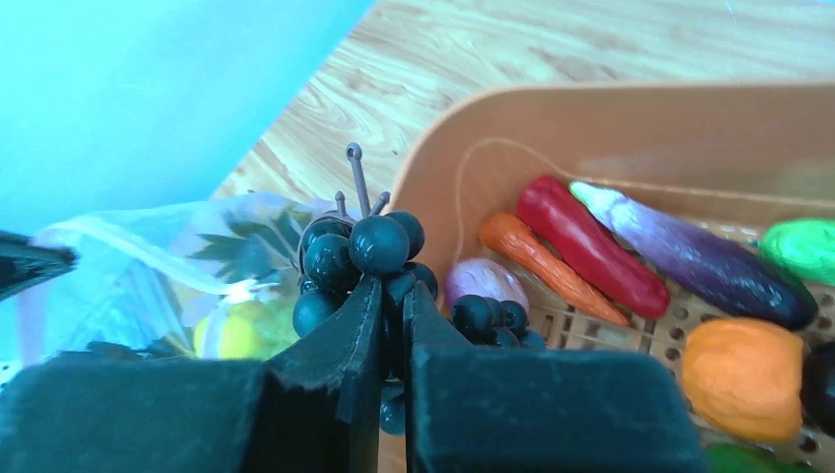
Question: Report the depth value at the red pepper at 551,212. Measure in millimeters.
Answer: Maybe 342 mm.

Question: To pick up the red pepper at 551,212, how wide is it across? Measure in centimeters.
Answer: About 3.9 cm, judging by the image.

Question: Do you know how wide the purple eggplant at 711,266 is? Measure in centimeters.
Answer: Just about 4.1 cm.

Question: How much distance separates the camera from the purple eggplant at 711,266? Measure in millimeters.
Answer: I'd estimate 282 mm.

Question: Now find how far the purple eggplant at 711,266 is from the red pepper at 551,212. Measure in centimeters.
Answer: Close to 11.4 cm.

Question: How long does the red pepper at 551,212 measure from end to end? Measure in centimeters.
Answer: Approximately 13.8 cm.

